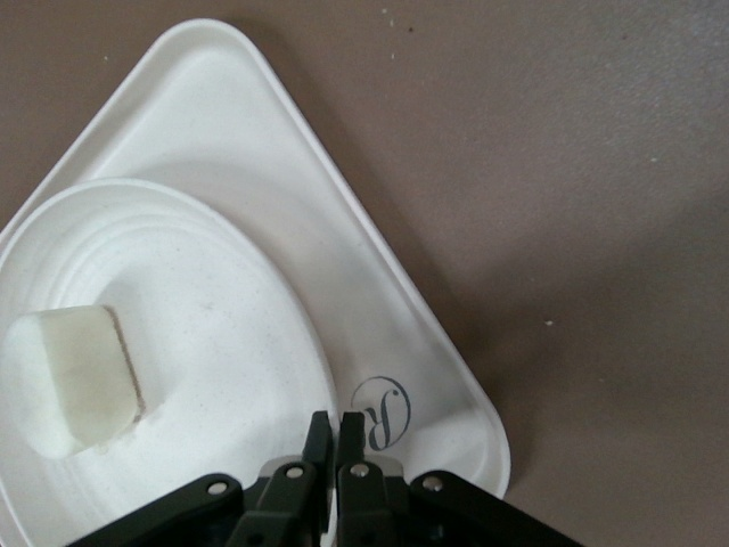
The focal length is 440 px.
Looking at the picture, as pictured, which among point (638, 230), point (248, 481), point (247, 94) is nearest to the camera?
point (638, 230)

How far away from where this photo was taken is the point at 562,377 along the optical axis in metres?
0.15

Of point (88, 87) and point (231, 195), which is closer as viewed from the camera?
point (231, 195)

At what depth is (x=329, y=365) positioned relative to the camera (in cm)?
17.3

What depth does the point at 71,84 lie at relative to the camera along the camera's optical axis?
0.674ft

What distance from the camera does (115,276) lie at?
19.6 centimetres

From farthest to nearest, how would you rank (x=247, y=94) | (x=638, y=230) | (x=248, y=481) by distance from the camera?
1. (x=248, y=481)
2. (x=247, y=94)
3. (x=638, y=230)

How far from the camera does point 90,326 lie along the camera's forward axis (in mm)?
194

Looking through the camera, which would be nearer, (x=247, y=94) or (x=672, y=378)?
(x=672, y=378)

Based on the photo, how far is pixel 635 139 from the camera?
0.13 metres

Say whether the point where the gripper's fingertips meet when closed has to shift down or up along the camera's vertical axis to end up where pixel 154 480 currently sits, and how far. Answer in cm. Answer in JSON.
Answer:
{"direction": "down", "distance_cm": 4.1}

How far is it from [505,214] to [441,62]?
56 millimetres

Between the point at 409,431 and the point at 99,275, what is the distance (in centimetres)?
15.3

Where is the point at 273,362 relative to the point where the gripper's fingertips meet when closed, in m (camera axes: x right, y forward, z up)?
(-0.027, 0.014, 0.024)

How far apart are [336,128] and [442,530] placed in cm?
13.3

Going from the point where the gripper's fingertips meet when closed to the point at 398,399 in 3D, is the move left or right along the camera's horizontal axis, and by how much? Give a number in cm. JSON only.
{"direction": "right", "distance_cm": 2.2}

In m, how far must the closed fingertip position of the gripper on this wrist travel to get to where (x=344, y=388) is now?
0.02

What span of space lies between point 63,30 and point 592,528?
0.30 m

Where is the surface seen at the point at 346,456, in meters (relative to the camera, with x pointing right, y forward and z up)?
(-0.006, 0.128, -0.053)

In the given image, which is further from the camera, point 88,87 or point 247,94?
point 88,87

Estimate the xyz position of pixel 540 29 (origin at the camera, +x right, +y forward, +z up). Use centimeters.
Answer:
(5.4, 13.7, 7.7)

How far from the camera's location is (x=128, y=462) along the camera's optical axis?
8.55 inches

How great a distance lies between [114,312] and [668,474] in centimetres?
22.9

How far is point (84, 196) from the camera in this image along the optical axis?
175 mm

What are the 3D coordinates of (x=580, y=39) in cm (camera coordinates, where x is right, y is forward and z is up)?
(6.5, 13.4, 7.2)

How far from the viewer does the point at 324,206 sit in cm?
16.5

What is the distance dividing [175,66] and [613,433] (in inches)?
8.33
